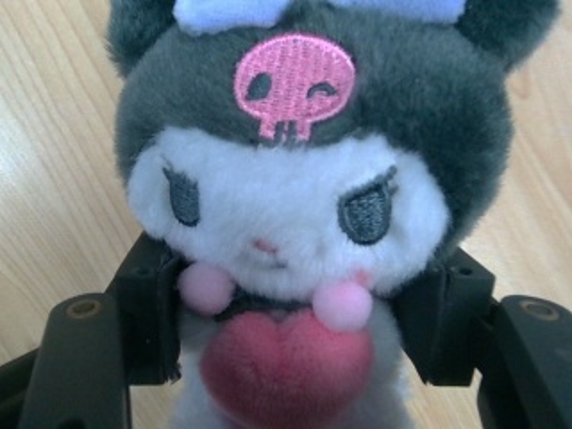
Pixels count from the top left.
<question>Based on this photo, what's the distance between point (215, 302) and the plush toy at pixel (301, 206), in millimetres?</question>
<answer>25 mm</answer>
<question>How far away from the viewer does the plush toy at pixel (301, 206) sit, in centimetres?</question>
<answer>6.7 cm</answer>
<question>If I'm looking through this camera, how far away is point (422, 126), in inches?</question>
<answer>2.6 in</answer>
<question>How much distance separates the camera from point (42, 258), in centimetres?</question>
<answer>18.3 cm</answer>
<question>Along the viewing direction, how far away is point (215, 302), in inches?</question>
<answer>2.9 in</answer>
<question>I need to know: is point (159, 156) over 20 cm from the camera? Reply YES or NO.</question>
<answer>NO</answer>
